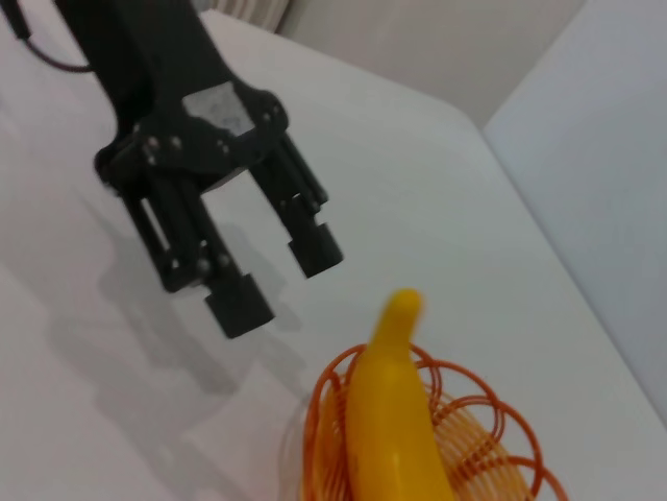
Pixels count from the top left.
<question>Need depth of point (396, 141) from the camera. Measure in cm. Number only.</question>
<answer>54.7</answer>
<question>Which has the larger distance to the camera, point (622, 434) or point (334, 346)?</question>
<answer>point (622, 434)</answer>
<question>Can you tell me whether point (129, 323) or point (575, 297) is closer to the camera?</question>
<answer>point (129, 323)</answer>
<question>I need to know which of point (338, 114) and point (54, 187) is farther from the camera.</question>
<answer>point (338, 114)</answer>
